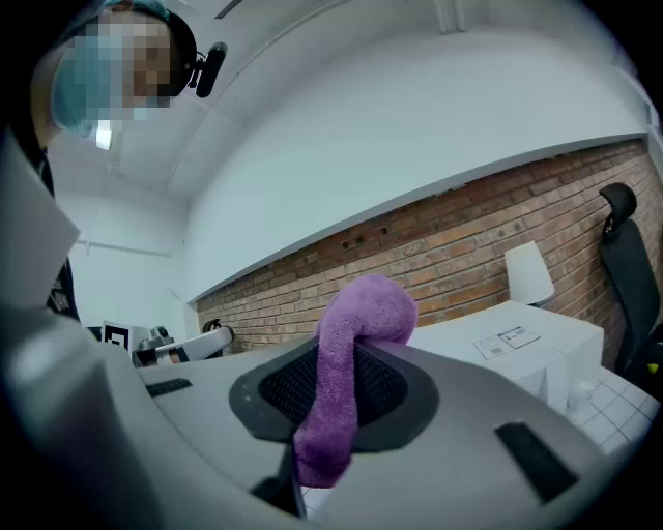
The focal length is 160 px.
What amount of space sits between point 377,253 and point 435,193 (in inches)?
13.63

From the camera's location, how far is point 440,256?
54.7 cm

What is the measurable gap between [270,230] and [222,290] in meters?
1.045

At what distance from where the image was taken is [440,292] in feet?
1.743

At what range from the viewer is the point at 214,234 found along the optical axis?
48.32 inches

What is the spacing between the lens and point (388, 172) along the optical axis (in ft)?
1.756

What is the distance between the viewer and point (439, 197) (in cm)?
56.3

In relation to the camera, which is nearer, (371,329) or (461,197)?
(371,329)

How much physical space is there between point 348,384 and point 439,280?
0.596m

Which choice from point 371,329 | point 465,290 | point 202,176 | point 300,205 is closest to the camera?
point 371,329

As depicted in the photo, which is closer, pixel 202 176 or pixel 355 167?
pixel 355 167

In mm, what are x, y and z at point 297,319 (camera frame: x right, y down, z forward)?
(-220, 341, 837)

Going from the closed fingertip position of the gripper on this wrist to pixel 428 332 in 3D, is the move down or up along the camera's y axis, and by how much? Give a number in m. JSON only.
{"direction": "down", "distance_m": 0.131}

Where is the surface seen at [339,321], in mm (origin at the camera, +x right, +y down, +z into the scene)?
(2, 41, 99)

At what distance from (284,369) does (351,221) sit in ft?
2.023

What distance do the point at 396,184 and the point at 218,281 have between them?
1.393 m

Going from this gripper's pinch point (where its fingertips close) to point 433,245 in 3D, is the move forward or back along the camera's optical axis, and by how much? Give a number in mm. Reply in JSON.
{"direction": "forward", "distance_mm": 457}

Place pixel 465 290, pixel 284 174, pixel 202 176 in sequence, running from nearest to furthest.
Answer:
pixel 465 290, pixel 284 174, pixel 202 176

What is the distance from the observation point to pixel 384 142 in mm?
554

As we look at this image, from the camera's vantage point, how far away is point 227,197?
119.5 centimetres

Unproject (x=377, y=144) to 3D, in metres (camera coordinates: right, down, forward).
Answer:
(0.174, -0.491, 0.569)

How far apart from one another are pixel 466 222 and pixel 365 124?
2.080ft

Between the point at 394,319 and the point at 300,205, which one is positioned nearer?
the point at 394,319

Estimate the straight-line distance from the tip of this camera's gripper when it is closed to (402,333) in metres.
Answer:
0.057

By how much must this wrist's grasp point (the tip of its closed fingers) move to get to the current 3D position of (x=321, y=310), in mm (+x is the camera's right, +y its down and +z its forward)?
(-70, 206, 665)

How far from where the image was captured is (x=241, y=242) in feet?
3.126

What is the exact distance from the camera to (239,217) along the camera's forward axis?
3.314ft
